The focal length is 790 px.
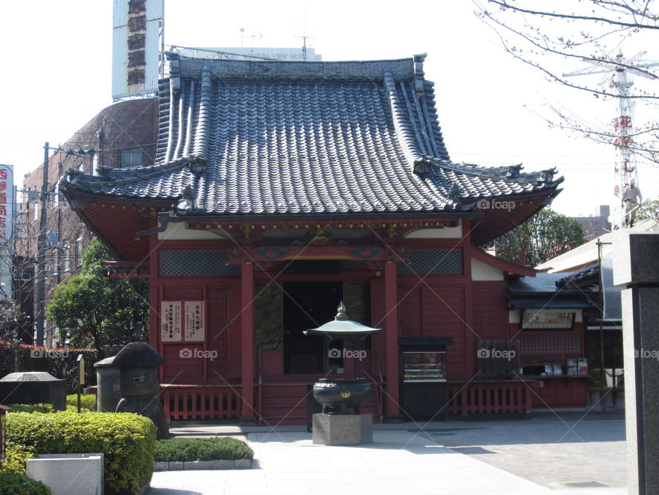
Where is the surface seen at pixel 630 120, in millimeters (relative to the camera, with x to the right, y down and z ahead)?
(3468, -1464, 9046)

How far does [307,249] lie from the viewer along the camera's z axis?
17096 millimetres

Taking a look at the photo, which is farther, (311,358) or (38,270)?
(38,270)

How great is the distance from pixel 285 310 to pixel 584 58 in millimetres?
12305

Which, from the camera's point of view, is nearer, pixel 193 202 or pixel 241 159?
pixel 193 202

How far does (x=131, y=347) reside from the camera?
42.6 ft

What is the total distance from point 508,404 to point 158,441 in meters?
8.95

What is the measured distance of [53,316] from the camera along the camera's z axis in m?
27.7

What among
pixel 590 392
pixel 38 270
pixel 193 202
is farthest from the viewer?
pixel 38 270

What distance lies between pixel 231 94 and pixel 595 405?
42.4 feet

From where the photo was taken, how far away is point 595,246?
30.2 m

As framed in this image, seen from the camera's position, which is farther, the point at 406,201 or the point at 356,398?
the point at 406,201

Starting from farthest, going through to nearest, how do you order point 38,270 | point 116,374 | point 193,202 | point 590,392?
point 38,270
point 590,392
point 193,202
point 116,374

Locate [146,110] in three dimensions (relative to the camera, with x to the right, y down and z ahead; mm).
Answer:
(-10233, -7633, 43948)

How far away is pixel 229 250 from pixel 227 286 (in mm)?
1374

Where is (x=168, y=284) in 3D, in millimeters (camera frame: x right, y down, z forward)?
(-3686, 845, 18013)

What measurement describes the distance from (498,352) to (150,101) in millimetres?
30788

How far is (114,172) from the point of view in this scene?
684 inches

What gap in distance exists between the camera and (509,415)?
58.5 feet

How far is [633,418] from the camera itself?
692cm

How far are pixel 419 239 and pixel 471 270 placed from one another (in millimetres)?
1574

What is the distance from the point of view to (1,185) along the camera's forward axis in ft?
120

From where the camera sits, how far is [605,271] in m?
9.46
